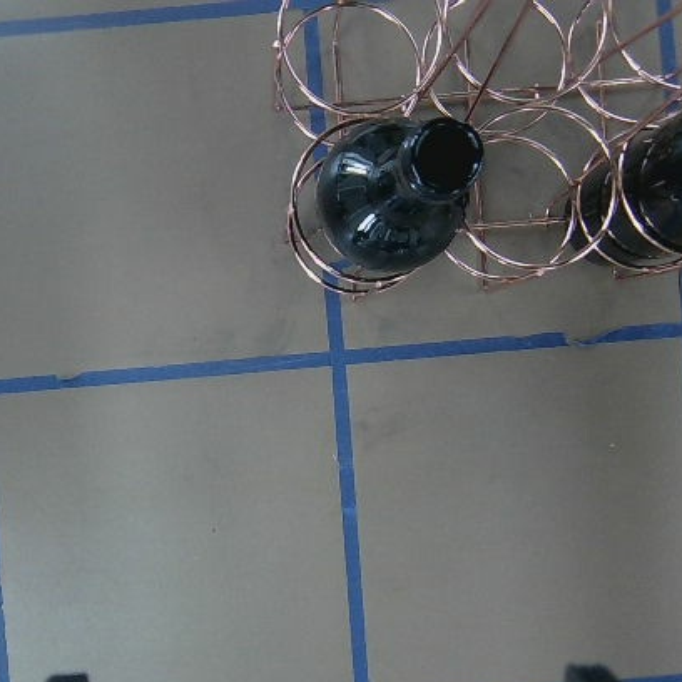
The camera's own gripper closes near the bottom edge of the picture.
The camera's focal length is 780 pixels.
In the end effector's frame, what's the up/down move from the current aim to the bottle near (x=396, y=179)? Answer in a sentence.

Nudge it 4.9 inches up.

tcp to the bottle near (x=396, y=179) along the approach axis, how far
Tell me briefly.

About 5.8 inches.

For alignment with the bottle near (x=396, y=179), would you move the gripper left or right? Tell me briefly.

Right, I think.

